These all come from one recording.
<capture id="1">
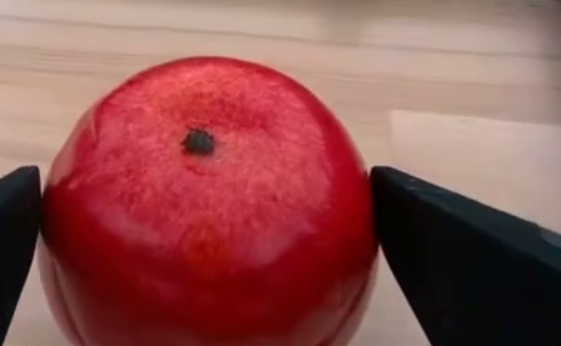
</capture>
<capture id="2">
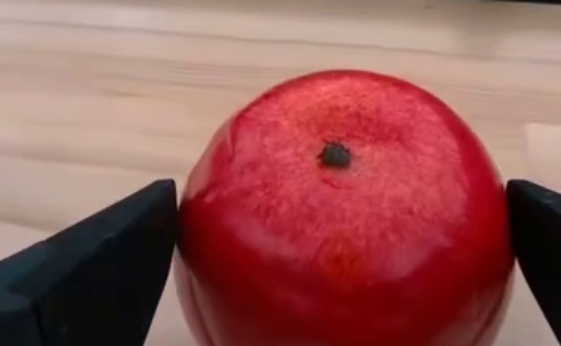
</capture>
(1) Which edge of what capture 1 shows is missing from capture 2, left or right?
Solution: Right.
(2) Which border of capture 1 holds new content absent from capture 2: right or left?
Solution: Right.
